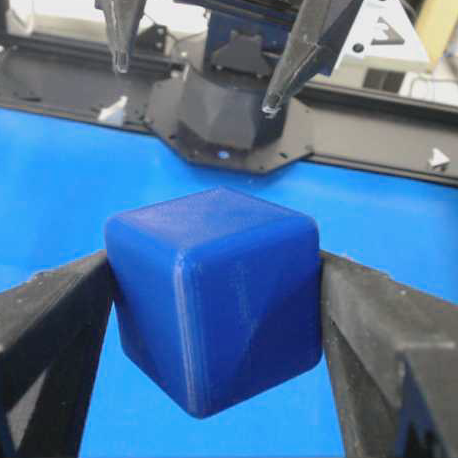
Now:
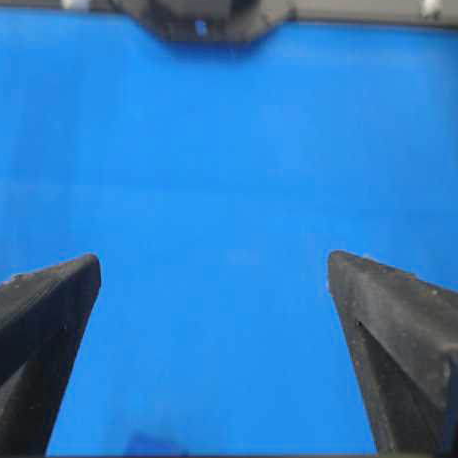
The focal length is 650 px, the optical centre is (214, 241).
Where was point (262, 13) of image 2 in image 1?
[281, 151]
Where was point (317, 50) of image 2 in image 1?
[329, 189]
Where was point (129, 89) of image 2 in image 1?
[149, 202]
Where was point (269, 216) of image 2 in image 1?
hidden
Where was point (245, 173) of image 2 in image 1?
hidden
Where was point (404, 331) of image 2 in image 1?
on the gripper
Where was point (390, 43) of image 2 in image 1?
[398, 191]
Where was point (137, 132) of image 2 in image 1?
hidden
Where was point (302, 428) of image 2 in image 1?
out of view
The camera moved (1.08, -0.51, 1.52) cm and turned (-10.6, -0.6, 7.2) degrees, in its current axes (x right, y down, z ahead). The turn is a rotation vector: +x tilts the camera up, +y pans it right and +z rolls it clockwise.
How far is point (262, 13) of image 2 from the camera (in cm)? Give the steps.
Match in image 1: (281, 151)
Lens distortion: small
Without the rotation = (281, 151) rotated by (10.6, 0.6, -7.2) degrees = (271, 15)
Disparity in x = 271 - 262 = 9 px, too small to triangulate
Depth ≈ 69.5 cm
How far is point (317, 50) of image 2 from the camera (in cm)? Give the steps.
Match in image 1: (329, 189)
Lens distortion: small
Without the rotation = (329, 189) rotated by (10.6, 0.6, -7.2) degrees = (325, 50)
Disparity in x = 325 - 317 = 8 px, too small to triangulate
Depth ≈ 69.3 cm
